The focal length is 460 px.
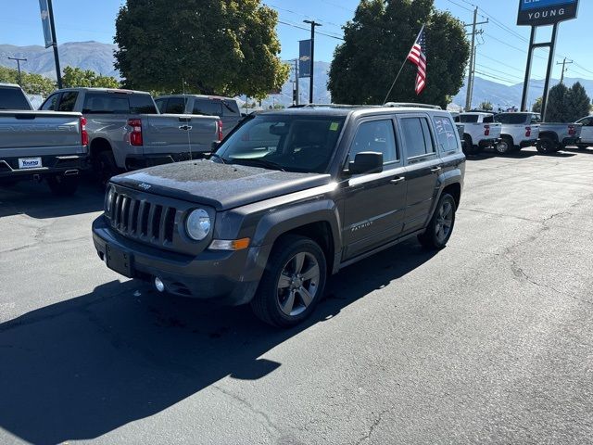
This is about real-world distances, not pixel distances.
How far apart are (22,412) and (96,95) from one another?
8.45m

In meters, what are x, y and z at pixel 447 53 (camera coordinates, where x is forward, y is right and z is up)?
(27.70, 9.22, 10.29)

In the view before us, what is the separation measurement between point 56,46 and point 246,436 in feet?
52.7

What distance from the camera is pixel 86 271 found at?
201 inches

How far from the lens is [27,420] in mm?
2686

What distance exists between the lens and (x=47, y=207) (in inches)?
327

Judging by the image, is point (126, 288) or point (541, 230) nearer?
point (126, 288)

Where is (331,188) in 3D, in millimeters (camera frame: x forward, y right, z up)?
(3986, 304, 296)

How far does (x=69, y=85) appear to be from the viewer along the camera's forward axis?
54500mm

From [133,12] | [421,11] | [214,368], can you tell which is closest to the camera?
[214,368]

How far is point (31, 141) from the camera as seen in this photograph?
25.1 ft

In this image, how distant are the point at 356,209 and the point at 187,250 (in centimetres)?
171

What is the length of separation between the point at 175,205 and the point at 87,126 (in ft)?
24.2

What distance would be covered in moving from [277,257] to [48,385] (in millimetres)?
1795

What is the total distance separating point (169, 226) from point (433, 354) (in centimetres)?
227

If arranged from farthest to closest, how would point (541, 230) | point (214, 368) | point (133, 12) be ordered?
point (133, 12)
point (541, 230)
point (214, 368)

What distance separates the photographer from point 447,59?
91.6 ft

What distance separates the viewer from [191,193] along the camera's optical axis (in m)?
3.42

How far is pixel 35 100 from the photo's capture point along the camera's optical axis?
31750 millimetres

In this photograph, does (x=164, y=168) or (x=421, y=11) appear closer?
(x=164, y=168)

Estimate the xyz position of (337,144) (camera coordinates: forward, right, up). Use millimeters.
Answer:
(4223, 382, 726)

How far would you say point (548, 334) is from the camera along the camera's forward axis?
156 inches
